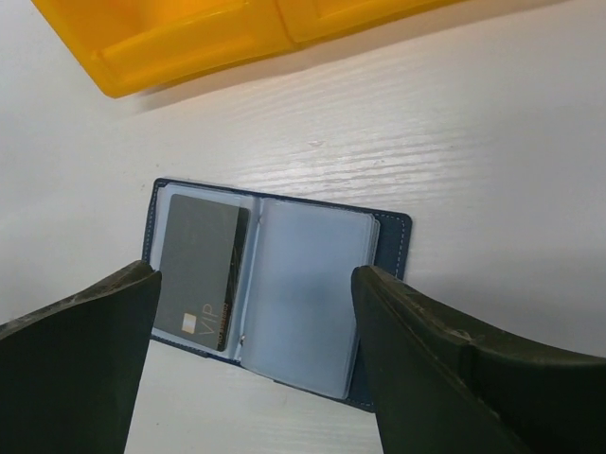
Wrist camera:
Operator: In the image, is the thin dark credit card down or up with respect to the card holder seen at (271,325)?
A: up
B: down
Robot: A
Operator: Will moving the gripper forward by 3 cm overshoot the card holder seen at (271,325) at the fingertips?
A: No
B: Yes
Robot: B
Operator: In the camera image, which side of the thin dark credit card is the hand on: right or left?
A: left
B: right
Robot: B
